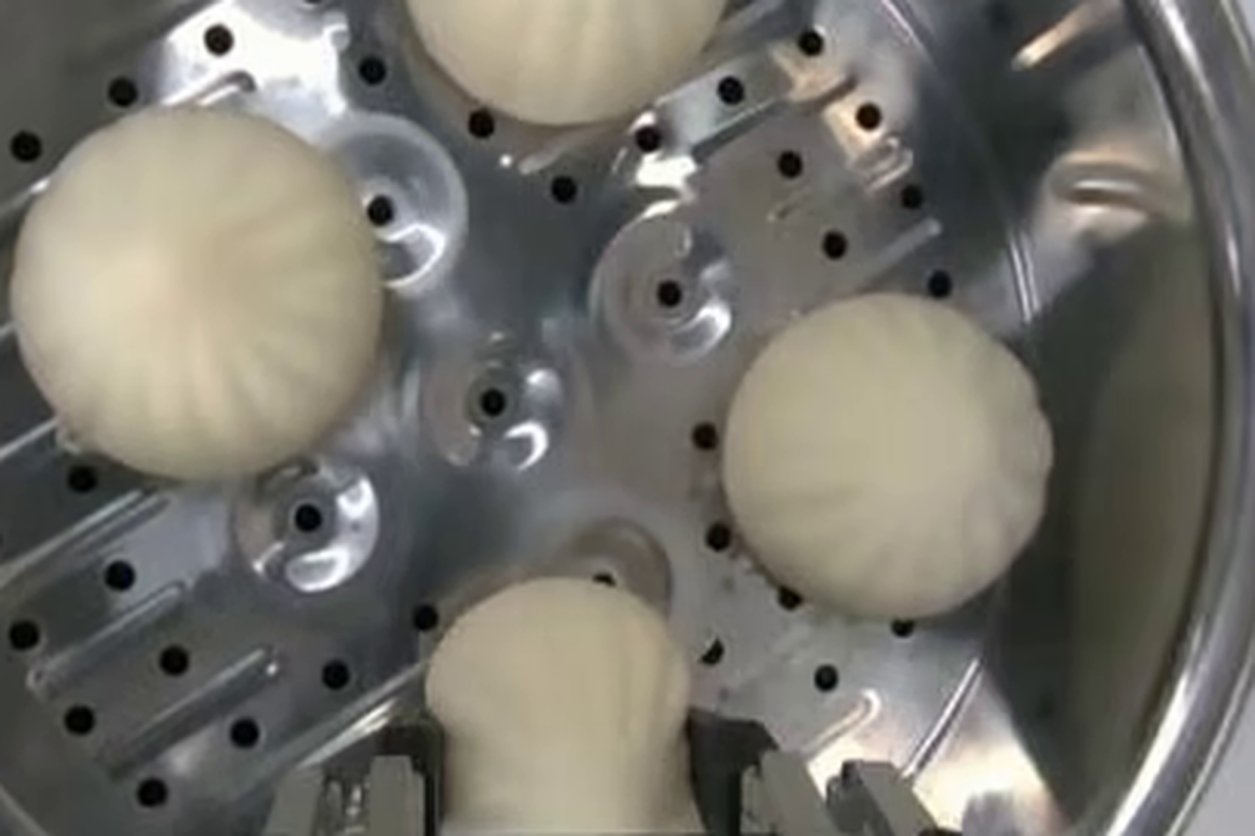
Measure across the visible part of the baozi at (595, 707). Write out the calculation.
True size: about 5.6 cm
Opposite edges: (440, 719), (689, 700)
Size in pixels = sqrt((689 - 440)^2 + (719 - 700)^2) = 250 px
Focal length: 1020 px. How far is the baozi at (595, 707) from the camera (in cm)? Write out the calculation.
Depth = focal length * true size / size in pixels = 1020 * 5.6 / 250 = 22.8 cm
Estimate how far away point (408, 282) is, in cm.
23.8
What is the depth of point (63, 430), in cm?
22.5
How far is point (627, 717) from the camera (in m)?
0.222
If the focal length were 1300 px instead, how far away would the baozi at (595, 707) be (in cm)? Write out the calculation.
Depth = focal length * true size / size in pixels = 1300 * 5.6 / 250 = 29.1 cm
